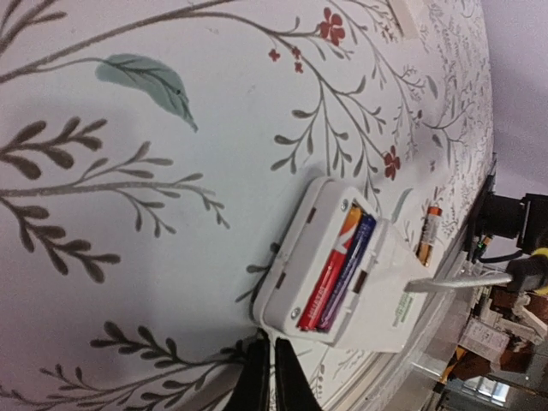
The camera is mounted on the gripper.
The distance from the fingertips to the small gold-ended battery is 15 centimeters.
